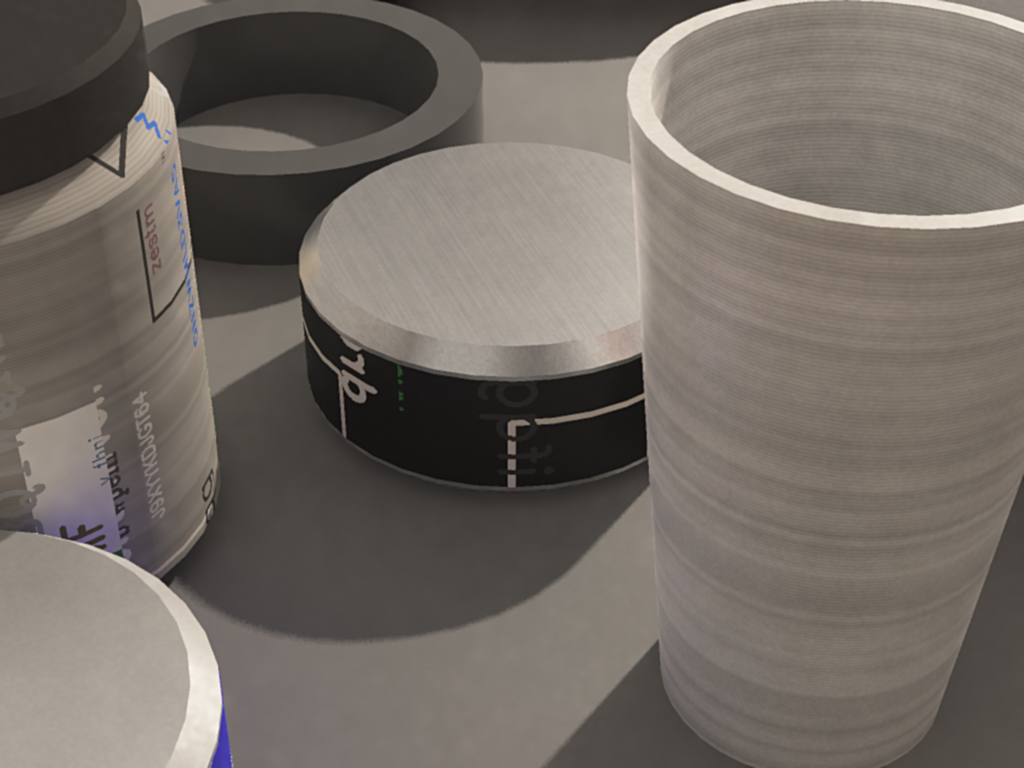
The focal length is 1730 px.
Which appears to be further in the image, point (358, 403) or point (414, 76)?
point (414, 76)

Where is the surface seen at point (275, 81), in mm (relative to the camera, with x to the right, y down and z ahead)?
(-64, -82, 468)

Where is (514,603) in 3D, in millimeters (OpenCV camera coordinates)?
(0, 39, 311)

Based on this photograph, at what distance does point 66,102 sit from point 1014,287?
0.448ft

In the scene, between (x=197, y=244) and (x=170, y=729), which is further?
(x=197, y=244)

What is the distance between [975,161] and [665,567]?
0.078 metres

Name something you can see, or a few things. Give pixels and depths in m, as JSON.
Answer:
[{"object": "can", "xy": [481, 317], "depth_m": 0.322}]

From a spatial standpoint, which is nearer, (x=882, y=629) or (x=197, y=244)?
(x=882, y=629)

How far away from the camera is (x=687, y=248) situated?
0.736 feet

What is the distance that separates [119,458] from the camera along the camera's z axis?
0.941 feet

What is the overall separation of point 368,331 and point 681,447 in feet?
0.300

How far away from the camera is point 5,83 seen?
25.1 cm

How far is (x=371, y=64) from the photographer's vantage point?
1.510ft

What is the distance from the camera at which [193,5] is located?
0.517m

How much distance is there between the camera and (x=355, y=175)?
392mm

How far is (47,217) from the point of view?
0.257 metres

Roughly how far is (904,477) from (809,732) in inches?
2.23

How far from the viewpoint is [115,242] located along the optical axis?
0.268 metres
